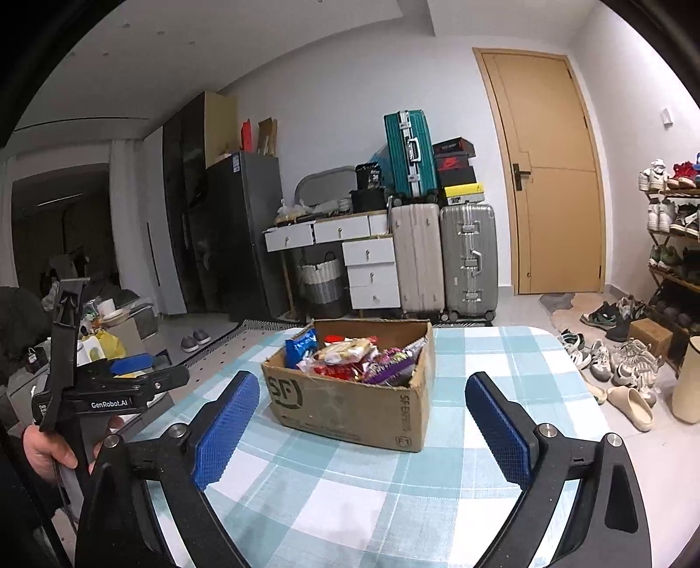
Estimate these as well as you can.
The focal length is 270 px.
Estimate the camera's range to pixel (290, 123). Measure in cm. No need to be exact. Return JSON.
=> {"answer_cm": 239}
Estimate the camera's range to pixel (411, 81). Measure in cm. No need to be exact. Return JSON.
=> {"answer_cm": 188}
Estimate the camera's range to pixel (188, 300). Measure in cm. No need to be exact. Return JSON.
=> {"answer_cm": 288}
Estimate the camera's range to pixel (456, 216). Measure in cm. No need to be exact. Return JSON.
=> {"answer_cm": 166}
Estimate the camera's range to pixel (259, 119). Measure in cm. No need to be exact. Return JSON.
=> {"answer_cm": 245}
